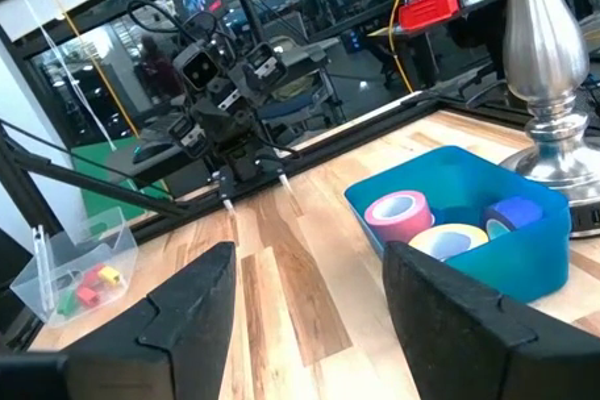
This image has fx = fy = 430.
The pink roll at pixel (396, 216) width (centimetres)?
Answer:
5.0 centimetres
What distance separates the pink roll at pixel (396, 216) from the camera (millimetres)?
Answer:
356 millimetres
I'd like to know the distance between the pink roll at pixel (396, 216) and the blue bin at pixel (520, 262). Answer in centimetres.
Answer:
9.8 centimetres
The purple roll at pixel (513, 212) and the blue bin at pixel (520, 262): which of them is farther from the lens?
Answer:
The purple roll
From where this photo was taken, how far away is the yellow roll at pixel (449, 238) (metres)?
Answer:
0.335 metres
